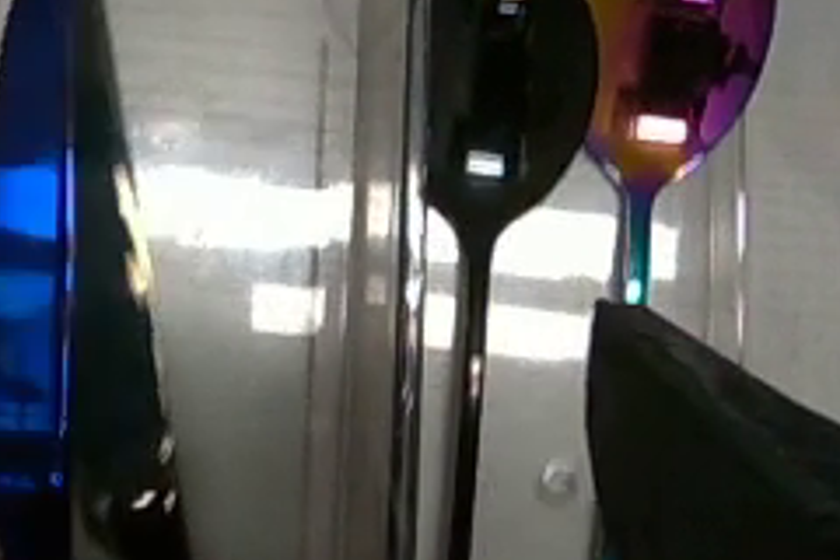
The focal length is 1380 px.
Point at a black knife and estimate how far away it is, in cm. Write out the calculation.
Location: (134, 516)
Endpoints: (76, 485), (173, 467)
Apparent size = √((173 - 76)² + (485 - 467)²) = 99 px
Actual size ≈ 1.9 cm
Distance from the camera = focal length × actual size / apparent size = 1380 × 1.9 / 99 = 26.5 cm
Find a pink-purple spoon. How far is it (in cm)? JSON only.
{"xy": [680, 43], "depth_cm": 25.5}
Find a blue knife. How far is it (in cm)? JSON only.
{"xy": [22, 481], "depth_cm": 26.0}
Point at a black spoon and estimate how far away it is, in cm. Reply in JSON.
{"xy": [509, 78], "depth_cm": 25.4}
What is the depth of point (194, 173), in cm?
27.4
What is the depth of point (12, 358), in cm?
25.9
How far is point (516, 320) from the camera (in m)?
0.274
